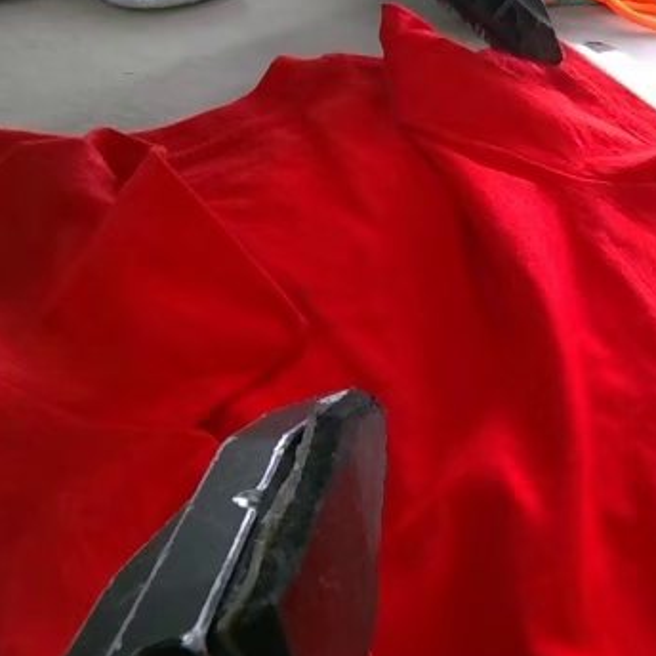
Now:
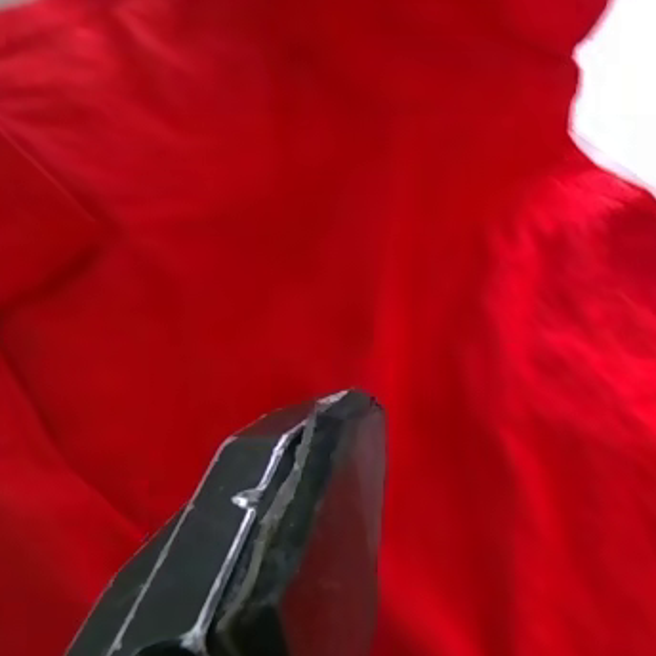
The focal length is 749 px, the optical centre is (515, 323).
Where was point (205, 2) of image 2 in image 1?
[390, 103]
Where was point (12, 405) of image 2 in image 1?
hidden
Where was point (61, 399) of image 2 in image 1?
hidden
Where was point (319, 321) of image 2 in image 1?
[514, 422]
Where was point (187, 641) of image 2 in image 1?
on the gripper
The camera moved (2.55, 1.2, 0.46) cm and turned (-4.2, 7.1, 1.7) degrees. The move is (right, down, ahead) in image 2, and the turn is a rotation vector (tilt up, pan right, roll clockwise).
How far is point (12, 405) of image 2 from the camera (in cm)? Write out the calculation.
In image 1: hidden, so can't triangulate
Depth ~ 16.0 cm
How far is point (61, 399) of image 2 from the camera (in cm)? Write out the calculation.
In image 1: hidden, so can't triangulate
Depth ~ 16.4 cm
